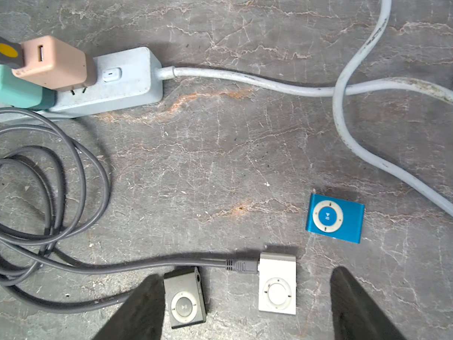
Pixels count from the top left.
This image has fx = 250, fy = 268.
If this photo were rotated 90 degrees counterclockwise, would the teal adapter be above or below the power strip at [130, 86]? Below
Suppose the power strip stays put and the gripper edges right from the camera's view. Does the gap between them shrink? No
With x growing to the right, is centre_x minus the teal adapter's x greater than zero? Yes
